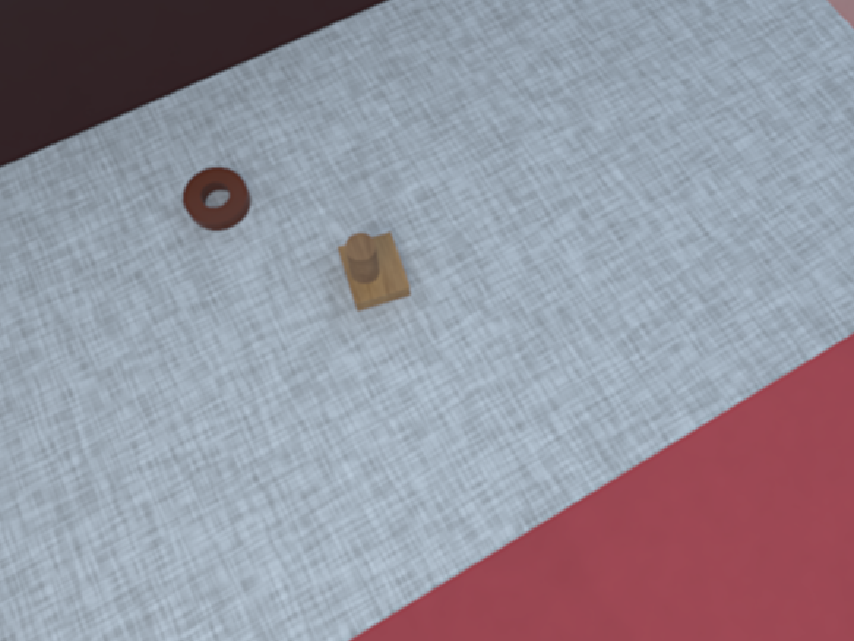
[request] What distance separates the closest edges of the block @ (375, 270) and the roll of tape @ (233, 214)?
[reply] roughly 5 inches
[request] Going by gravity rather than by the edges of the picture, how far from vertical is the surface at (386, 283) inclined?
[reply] roughly 89°
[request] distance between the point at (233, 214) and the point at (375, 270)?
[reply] roughly 7 inches
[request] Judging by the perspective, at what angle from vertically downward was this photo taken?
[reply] roughly 19°
